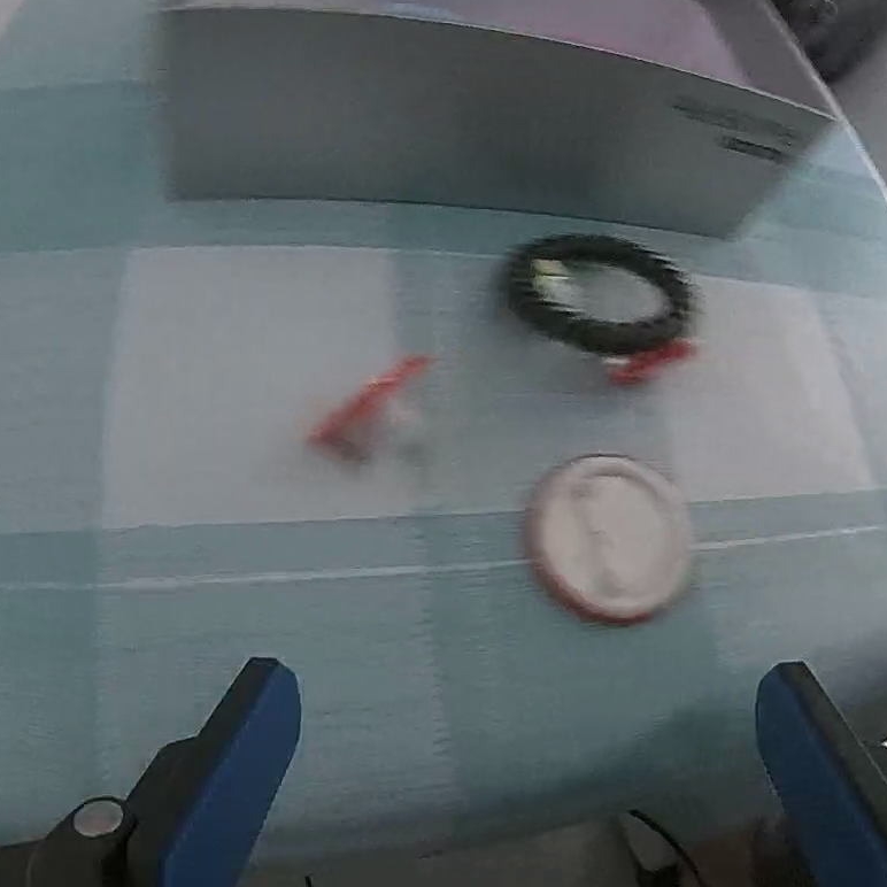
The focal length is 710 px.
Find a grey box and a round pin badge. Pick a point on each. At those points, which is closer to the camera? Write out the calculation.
Grey box: pixel (362, 35), depth ≈ 12.8 cm
Round pin badge: pixel (604, 526), depth ≈ 17.0 cm
Depths: 12.8 < 17.0
Closer: grey box
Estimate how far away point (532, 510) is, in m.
0.167
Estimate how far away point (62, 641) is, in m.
0.122
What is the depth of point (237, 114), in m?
0.141
